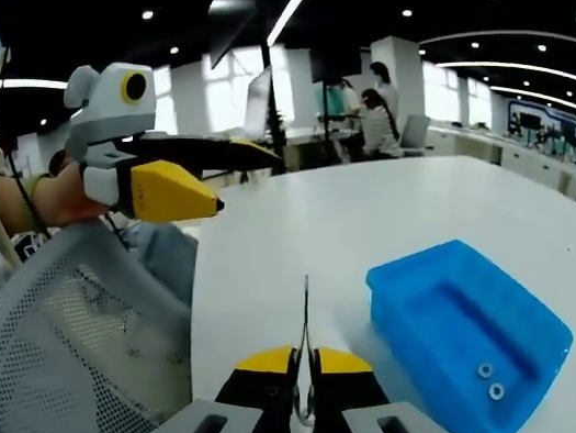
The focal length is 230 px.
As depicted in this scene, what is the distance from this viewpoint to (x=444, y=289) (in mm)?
192

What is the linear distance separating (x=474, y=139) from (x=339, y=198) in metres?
3.157

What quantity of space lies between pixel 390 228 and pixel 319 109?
180.6 centimetres

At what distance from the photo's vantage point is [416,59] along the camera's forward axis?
2.934m

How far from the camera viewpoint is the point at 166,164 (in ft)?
0.308

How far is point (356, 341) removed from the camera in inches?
6.70

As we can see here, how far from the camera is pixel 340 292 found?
9.00 inches

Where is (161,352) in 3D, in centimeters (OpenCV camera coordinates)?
(-12.2, 12.3, 16.6)

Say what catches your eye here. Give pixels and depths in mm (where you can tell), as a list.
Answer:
- tweezers (305, 307)
- blue container (409, 295): 191 mm

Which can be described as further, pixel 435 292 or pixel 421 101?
pixel 421 101

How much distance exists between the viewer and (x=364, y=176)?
0.611 meters

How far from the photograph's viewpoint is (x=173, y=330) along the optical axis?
0.647 ft

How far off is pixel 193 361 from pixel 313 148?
8.880ft

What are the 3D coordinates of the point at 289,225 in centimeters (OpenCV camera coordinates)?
(0.2, 1.6, 38.8)

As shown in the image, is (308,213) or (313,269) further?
(308,213)

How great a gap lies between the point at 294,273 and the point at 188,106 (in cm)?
434.3

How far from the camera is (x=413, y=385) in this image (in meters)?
0.118

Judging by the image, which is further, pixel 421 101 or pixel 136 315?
pixel 421 101
